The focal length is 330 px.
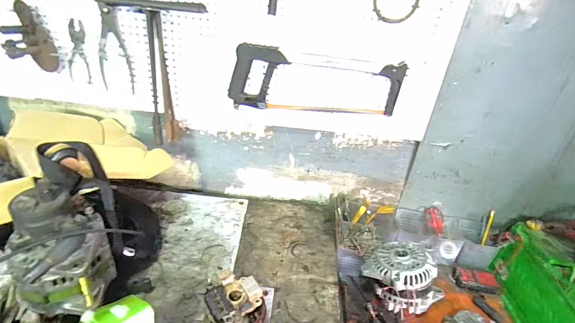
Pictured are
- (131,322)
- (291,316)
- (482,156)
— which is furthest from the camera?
(482,156)

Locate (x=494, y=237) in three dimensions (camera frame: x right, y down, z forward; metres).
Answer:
(0.570, 0.211, 0.908)

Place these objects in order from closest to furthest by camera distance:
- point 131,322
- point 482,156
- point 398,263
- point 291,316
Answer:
point 131,322 < point 291,316 < point 398,263 < point 482,156

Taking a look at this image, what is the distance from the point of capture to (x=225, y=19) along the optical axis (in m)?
0.73

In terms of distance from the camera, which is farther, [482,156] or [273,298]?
[482,156]

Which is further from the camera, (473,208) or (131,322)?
(473,208)

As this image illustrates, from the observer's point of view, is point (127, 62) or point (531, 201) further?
point (531, 201)

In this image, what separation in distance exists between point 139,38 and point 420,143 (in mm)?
747

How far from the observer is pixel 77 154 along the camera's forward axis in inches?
23.04

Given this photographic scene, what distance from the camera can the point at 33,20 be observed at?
73.3cm

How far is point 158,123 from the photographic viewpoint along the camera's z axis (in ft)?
2.59

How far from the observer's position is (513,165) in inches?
34.63

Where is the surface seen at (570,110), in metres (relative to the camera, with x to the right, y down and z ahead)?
(0.687, -0.124, 0.799)

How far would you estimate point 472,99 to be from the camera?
0.80 meters

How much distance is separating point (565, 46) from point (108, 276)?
1.05 meters

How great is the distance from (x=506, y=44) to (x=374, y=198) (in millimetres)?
507

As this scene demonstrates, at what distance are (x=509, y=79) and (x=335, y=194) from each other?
1.727 feet

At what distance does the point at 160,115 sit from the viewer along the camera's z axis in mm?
794

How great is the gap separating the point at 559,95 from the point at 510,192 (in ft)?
0.95

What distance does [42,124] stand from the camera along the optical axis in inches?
30.59

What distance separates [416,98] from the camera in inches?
31.56

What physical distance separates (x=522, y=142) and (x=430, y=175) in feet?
0.77

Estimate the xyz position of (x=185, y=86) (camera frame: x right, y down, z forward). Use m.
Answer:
(-0.253, -0.188, 0.820)
